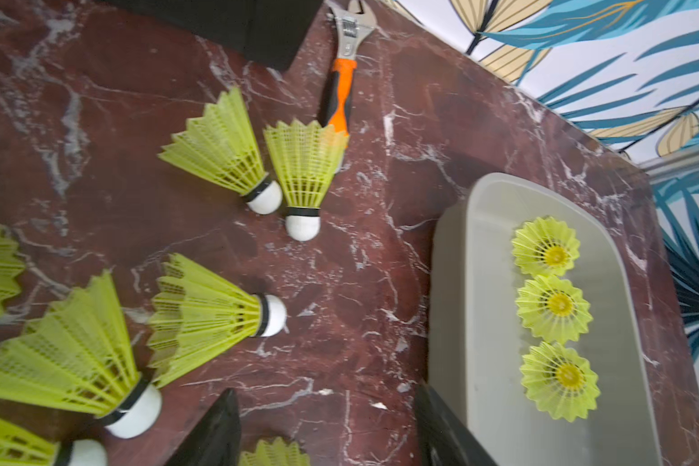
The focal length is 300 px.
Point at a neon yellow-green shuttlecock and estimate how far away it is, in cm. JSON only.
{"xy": [558, 380], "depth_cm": 31.1}
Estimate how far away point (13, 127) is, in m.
0.18
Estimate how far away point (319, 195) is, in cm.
23.0
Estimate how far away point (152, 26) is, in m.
0.23
